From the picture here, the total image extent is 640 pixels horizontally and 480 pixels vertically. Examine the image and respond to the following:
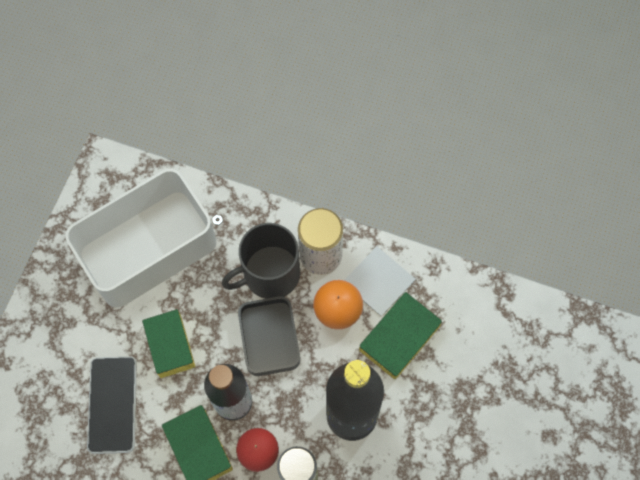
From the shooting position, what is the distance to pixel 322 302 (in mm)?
1484

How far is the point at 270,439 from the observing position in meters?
1.432

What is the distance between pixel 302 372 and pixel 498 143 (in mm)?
1199

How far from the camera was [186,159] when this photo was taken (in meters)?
2.518

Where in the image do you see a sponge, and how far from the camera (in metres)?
(168, 343), 1.492 metres

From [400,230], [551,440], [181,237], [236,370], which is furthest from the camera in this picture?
[400,230]

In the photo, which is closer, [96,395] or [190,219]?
[96,395]

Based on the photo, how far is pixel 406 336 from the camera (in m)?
1.499

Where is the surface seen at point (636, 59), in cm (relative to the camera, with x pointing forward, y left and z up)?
(259.9, -81.1, 46.3)

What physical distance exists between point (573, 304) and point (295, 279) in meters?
0.425

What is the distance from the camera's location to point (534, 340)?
1.526m

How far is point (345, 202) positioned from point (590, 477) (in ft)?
3.784

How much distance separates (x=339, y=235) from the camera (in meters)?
1.455

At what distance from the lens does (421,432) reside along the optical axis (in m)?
1.482

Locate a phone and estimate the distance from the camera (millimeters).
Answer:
(112, 405), 1490 millimeters

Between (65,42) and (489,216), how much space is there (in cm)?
117.6

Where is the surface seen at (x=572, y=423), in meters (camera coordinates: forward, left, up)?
(1.484, -0.369, -0.268)

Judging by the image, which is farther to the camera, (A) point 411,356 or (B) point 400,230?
(B) point 400,230

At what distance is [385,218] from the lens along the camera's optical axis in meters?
2.461
